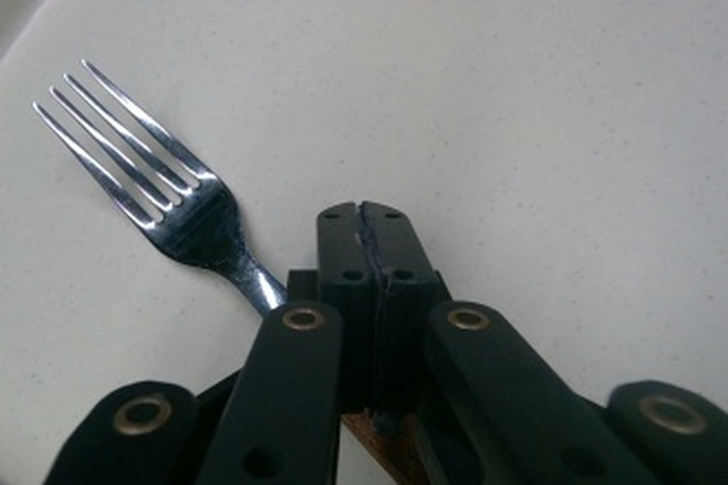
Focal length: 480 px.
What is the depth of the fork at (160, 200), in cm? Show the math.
Real size ≈ 2.4 cm
Opposite edges: (137, 224), (199, 162)
Size in pixels = sqrt((199 - 137)^2 + (224 - 162)^2) = 88 px
Distance from the camera = focal length * real size / size in pixels = 480 * 2.4 / 88 = 13.1 cm
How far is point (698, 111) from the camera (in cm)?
10.8
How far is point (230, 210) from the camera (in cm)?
12.3
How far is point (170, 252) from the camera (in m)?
0.12
